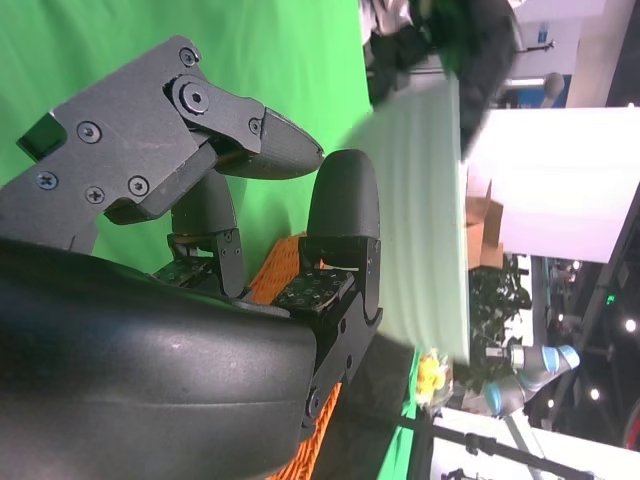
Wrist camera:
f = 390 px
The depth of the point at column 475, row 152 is 2.30 metres.
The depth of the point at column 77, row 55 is 0.22 metres.
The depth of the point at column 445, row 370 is 1.11 metres.
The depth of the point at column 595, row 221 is 2.38 metres.
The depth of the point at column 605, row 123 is 2.04 metres.
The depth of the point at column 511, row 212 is 2.48 metres.
